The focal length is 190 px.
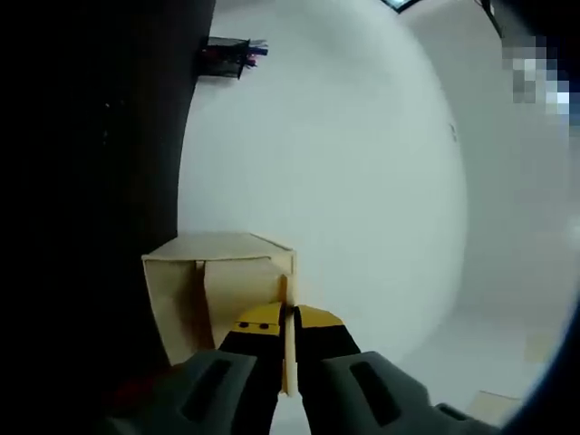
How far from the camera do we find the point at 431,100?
81.8 centimetres

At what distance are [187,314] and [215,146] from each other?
31.8 centimetres

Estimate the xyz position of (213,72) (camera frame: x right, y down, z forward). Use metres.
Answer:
(-0.168, -0.309, 0.292)

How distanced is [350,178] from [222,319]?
45.3cm

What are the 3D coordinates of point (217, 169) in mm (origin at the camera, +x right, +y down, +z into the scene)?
(-148, -95, 350)

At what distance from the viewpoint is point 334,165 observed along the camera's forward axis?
0.462 metres

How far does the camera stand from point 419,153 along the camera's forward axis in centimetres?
65.7

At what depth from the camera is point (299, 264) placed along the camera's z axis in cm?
42.0

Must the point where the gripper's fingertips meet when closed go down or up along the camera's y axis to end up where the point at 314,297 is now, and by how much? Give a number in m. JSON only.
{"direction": "down", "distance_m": 0.144}

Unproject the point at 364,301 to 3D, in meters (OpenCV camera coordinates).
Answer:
(0.217, 0.253, 0.513)

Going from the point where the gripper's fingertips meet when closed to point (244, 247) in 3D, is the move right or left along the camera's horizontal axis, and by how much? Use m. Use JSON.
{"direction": "left", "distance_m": 0.048}

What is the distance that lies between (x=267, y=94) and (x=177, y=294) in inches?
17.45

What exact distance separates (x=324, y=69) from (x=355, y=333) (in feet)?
2.751

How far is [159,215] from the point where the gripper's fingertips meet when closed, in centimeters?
17.8

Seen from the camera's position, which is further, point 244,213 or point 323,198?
point 323,198

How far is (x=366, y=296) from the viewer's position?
20.28 inches

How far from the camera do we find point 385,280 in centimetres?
55.3

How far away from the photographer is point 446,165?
811mm

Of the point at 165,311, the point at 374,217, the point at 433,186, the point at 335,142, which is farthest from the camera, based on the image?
the point at 433,186

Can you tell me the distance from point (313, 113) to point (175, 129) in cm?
33.7

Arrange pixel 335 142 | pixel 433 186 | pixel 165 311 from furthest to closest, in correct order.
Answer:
pixel 433 186 > pixel 335 142 > pixel 165 311

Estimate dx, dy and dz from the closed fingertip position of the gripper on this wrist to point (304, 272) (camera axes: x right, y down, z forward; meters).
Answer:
(0.030, 0.074, 0.302)

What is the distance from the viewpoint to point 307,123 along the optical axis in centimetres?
43.1

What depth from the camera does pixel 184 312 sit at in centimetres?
13.7

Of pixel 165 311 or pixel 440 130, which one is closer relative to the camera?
pixel 165 311

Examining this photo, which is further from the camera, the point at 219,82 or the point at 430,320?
the point at 430,320

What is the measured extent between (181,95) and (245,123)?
0.168m
